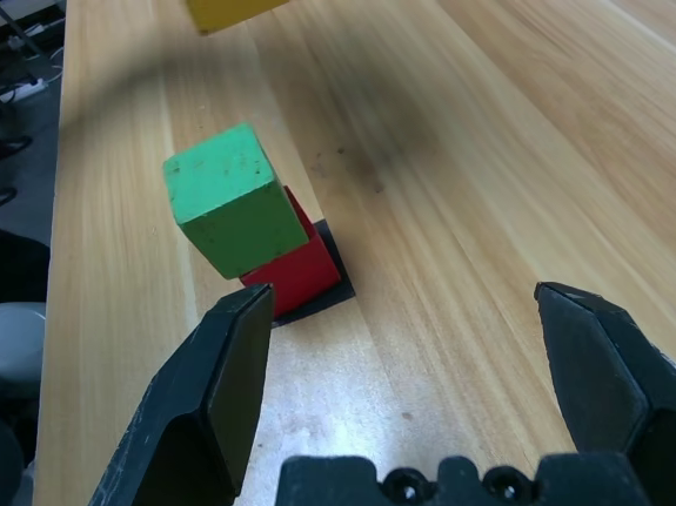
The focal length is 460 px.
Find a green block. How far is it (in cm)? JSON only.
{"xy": [231, 206], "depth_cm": 17.7}
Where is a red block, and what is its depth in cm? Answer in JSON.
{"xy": [305, 272], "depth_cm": 22.1}
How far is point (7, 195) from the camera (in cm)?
176.6
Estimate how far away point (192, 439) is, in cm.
8.2
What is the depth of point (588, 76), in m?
0.28
